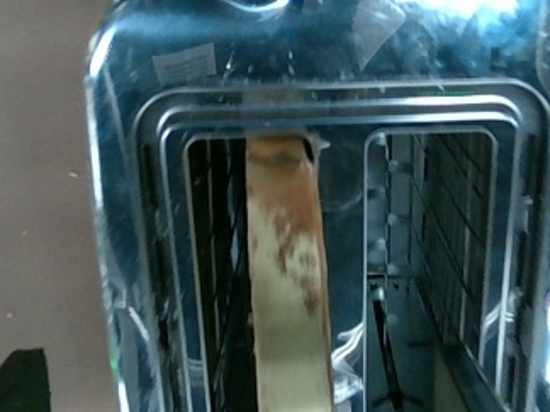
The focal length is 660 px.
the toaster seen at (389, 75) horizontal offset from tool tip - right: 4 cm
Gripper-view vertical move to the toaster - up
lens-to-toaster distance - 18 cm
